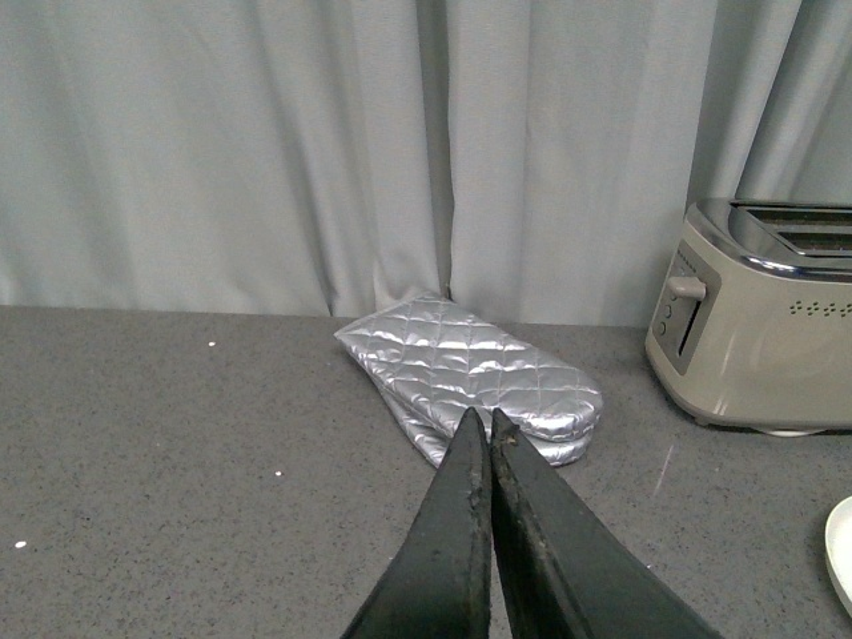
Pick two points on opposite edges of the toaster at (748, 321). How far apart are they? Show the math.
Actual span ~ 23.3 cm
Endpoints: (748, 201), (748, 426)
Apparent span = 426 - 201 = 225 px
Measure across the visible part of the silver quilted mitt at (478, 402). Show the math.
Actual span ~ 28.1 cm
Endpoints: (341, 329), (579, 456)
Apparent span = sqrt((579 - 341)**2 + (456 - 329)**2) = 270 px
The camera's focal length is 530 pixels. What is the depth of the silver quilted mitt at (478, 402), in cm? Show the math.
Distance from the camera = focal length * actual span / apparent span = 530 * 28.1 / 270 = 55.2 cm
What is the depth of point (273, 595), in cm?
36.5
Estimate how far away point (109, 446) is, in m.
0.48
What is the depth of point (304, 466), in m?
0.47
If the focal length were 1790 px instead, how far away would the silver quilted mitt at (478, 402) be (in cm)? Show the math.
Distance from the camera = focal length * actual span / apparent span = 1790 * 28.1 / 270 = 186.3 cm
